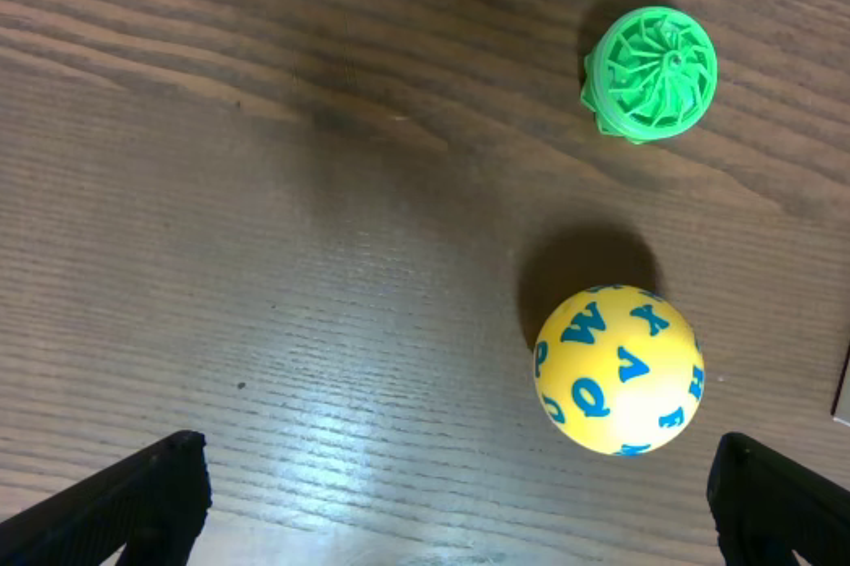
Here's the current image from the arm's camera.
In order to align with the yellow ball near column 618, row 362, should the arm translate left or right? right
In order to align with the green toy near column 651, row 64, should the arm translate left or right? right
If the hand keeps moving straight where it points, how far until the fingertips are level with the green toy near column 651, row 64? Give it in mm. 151
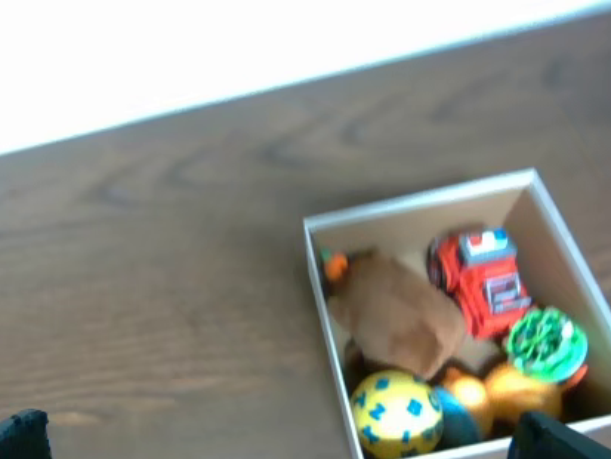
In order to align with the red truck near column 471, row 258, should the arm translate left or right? right
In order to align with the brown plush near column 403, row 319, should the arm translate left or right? right
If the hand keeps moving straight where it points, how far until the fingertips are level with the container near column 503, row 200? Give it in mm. 306
